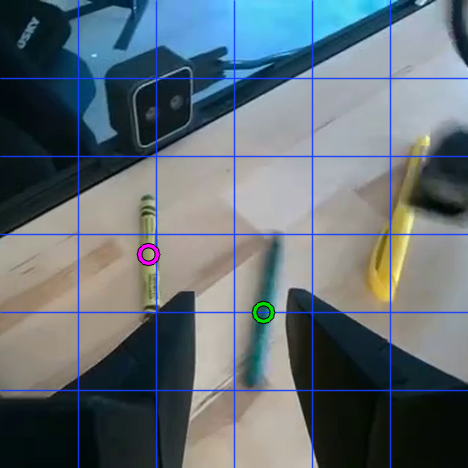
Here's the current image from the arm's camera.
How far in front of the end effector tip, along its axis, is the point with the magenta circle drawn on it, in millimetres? 113 millimetres.
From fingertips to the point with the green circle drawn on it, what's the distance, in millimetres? 106 millimetres.
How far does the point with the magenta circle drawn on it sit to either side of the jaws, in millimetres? Left: 37 millimetres.
